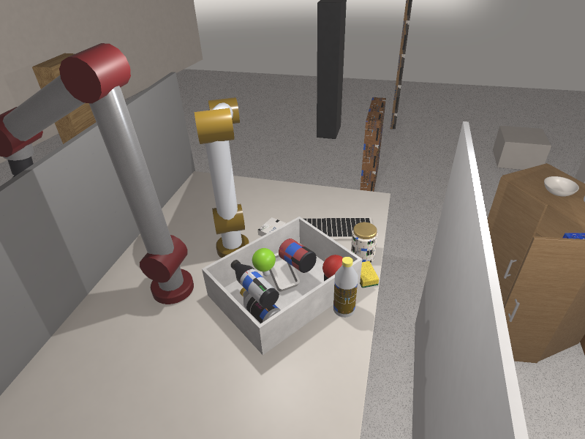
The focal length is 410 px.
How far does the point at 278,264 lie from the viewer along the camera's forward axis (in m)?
1.379

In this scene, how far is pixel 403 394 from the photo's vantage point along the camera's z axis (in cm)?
192.4

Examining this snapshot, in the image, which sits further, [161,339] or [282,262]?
[282,262]

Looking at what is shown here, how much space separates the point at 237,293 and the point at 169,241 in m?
0.282

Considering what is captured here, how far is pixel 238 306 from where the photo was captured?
114.9 centimetres

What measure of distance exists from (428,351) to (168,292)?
1.020m

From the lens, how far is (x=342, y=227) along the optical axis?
1.574m

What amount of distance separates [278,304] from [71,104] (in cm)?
79.6

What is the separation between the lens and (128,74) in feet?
3.211

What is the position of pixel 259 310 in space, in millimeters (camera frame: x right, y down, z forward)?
(-98, 267, 1204)

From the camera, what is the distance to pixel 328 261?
128.9 centimetres

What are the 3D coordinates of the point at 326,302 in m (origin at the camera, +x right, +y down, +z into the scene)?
(0.104, 0.255, 1.260)

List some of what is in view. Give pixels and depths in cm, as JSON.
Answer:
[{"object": "jar", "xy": [364, 241], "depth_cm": 136.7}, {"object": "can", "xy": [297, 255], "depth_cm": 127.3}, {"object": "bottle", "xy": [345, 289], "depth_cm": 118.0}, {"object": "sponge", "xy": [368, 275], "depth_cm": 135.0}]

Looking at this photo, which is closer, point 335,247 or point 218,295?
point 218,295

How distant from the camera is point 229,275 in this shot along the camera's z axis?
135.5cm

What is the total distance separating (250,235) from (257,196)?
0.886 ft

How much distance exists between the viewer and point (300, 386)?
1078 millimetres
